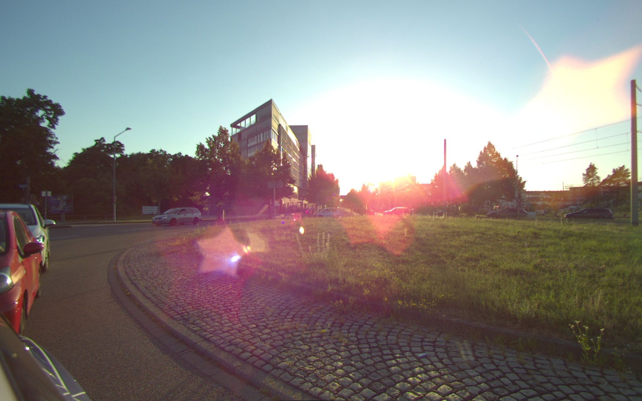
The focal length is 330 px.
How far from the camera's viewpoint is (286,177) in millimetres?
54948

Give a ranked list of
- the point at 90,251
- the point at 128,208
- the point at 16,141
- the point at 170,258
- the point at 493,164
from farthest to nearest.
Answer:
the point at 493,164
the point at 128,208
the point at 16,141
the point at 90,251
the point at 170,258

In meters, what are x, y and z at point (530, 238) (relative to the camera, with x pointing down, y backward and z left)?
(1.23, -10.88, -6.99)

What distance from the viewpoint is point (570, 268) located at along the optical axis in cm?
595

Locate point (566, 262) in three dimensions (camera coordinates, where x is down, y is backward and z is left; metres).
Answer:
(1.18, -6.37, -4.78)

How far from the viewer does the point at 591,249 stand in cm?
820

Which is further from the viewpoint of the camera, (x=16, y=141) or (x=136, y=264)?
(x=16, y=141)

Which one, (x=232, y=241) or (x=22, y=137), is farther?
(x=22, y=137)

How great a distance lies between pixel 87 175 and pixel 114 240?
54.7m

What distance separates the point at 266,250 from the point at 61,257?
250 inches

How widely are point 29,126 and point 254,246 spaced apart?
45.8 metres

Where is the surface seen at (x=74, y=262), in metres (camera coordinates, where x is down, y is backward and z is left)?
(1.65, -8.93, 6.46)

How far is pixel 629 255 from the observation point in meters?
7.03

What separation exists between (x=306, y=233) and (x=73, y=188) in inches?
2103

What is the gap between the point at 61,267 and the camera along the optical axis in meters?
8.17

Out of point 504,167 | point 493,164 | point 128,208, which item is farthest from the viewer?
point 493,164

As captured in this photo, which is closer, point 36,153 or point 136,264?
point 136,264

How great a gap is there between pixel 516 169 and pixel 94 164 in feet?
244

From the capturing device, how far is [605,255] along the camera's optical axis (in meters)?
7.28

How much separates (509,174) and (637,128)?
161ft

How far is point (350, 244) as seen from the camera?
32.8 ft

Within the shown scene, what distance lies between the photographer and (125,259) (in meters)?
8.91

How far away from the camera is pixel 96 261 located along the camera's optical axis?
9.02 m
